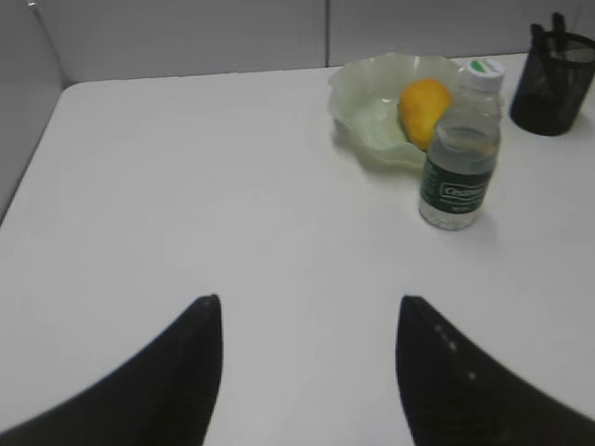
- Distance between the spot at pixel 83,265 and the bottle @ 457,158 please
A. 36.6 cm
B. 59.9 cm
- A
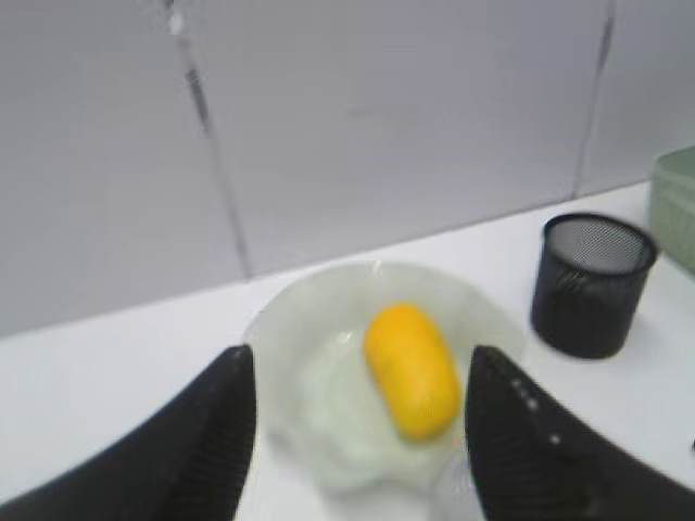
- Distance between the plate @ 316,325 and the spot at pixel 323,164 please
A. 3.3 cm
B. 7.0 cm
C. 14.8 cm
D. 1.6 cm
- C
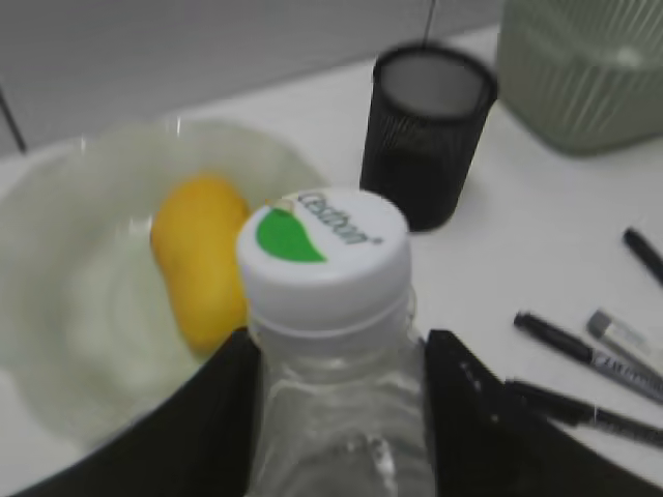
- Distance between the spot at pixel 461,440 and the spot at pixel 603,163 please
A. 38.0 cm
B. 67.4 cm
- A
